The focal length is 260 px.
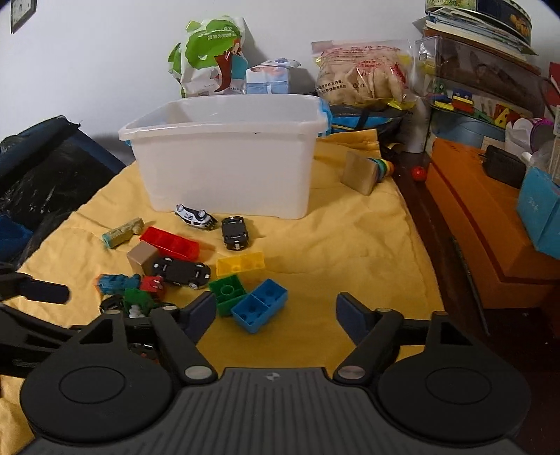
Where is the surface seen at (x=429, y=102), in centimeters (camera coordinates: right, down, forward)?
(32.8, -28.6, 44.0)

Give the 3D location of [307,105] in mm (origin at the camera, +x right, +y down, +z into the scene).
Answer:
(50, -216, 395)

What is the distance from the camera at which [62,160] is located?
745 millimetres

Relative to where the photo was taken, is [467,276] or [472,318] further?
[467,276]

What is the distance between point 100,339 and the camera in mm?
70

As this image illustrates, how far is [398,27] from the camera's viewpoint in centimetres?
50.2

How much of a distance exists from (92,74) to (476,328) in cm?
133.6

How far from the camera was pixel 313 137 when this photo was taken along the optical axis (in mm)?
286

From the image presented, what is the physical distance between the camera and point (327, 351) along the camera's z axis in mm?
208

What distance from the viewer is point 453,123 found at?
0.456 m

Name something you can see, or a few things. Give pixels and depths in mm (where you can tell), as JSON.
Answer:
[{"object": "wooden block", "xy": [360, 170], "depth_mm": 413}, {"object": "dark bag", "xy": [46, 169]}, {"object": "clear bag", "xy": [364, 77]}, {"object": "white plastic bin", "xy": [223, 165], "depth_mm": 315}, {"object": "orange box", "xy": [489, 217], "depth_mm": 245}]

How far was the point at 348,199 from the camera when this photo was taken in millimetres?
399

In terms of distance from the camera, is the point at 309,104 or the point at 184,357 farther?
the point at 309,104

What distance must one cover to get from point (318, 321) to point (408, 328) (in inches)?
6.24

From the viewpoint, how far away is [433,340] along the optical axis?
6.6 centimetres

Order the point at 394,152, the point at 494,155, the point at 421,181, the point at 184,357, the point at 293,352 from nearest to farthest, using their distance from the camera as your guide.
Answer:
1. the point at 184,357
2. the point at 293,352
3. the point at 494,155
4. the point at 421,181
5. the point at 394,152

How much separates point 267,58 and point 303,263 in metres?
0.664

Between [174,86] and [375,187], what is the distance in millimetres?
747
